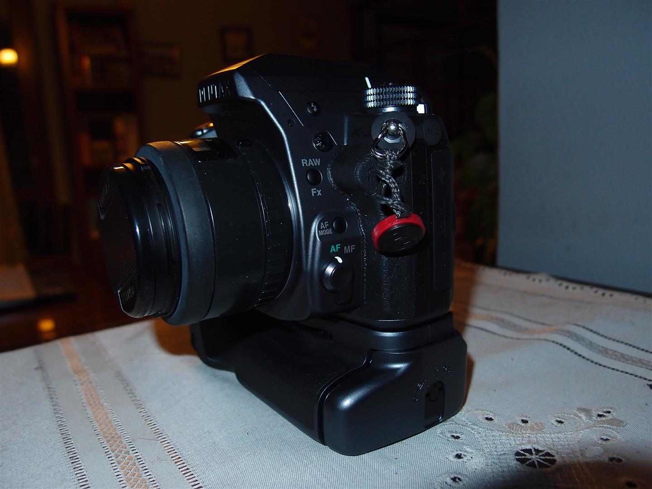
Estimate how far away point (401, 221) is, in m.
0.165
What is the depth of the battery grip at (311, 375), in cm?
24.5
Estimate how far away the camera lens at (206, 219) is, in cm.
19.0
